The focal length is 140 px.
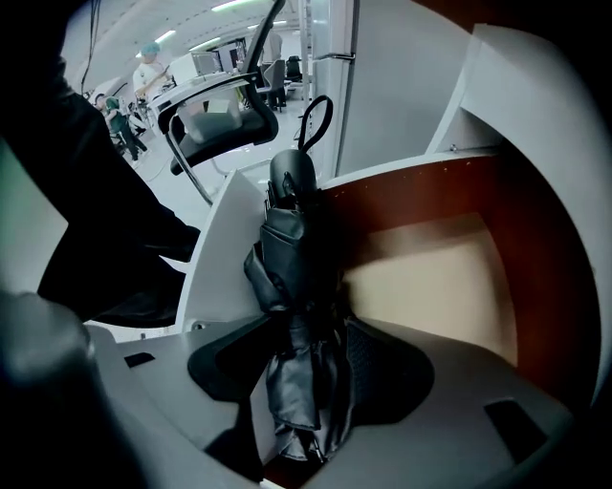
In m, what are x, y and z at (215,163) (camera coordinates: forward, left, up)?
(0.921, 0.700, 0.636)

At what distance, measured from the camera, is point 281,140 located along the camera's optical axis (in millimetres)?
1061

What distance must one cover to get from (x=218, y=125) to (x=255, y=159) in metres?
0.574

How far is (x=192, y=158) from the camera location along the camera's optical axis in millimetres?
400

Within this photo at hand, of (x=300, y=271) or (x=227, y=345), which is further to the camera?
(x=300, y=271)

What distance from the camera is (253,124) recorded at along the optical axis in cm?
44.4

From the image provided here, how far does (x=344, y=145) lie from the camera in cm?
38.3

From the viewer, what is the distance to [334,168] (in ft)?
1.519

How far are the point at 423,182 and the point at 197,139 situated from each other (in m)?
0.718

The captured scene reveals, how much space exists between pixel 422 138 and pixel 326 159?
1.112ft

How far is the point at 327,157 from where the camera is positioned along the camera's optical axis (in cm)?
42.2

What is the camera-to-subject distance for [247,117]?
1.502ft

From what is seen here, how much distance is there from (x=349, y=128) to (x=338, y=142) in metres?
0.055

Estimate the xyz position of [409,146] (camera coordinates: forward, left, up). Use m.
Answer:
(0.366, -0.349, 0.335)

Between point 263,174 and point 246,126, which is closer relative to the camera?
point 246,126

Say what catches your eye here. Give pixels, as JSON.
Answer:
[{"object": "open drawer", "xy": [431, 278]}, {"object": "black office chair", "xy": [221, 115]}, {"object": "folded black umbrella", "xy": [293, 267]}]

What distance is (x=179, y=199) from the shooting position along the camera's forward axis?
2.923ft
